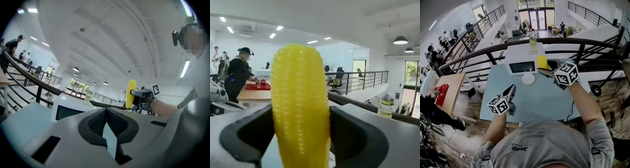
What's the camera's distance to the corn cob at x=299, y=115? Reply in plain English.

Approximately 8.2 cm.

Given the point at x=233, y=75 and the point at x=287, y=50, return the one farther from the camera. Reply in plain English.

It's the point at x=233, y=75.

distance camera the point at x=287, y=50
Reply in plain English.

About 7.7 cm from the camera.

